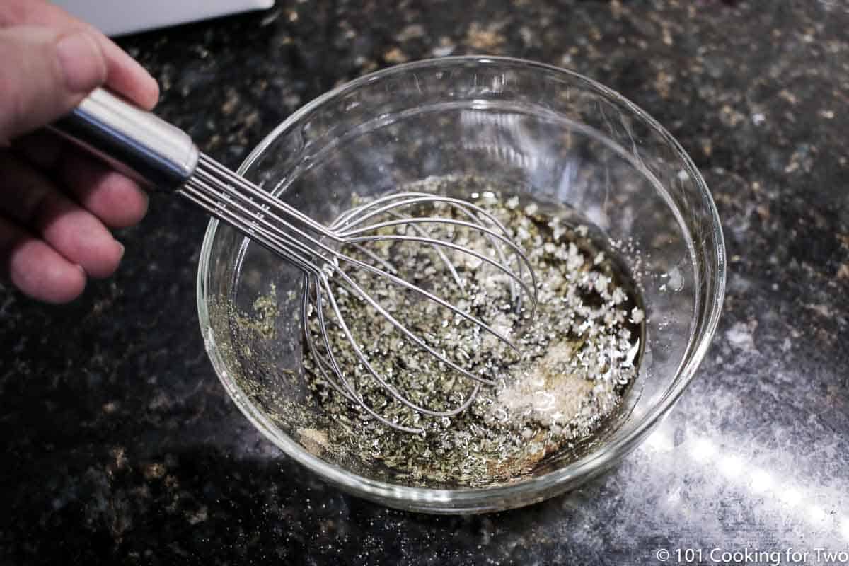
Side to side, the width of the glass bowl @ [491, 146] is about 17.2 centimeters.
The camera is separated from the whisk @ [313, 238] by 33.1 centimeters.
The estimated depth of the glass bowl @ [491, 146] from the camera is 41.0 centimeters.
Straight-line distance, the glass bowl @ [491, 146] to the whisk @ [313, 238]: 10.3 centimeters.
